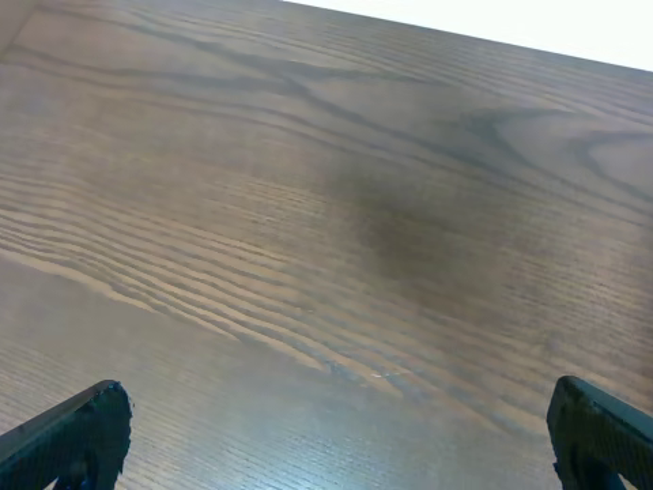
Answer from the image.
Find the real distance, not the image one, between the point at (257, 238) and the point at (49, 464). (Unit: centimetres)
31.9 cm
Estimate depth: the point at (64, 87). (Unit: centimetres)
46.7 cm
How far is the point at (431, 125) from where the picture was taken? (Unit: centimetres)
41.0 cm
For this image, determine the depth of the point at (478, 233). (Unit: centimetres)
37.2 cm
How far does the point at (438, 467) lie from the point of view of this shot? (Unit: centimetres)
31.7 cm
Depth of the point at (49, 464) from the viewer? (Unit: centimetres)
7.3 cm
What distance separates the point at (438, 467) from the point at (64, 87)? (Unit: centimetres)
50.9 cm
Work out how far the point at (548, 80) is from the camera's viewpoint. (Unit: centimetres)
41.4 cm
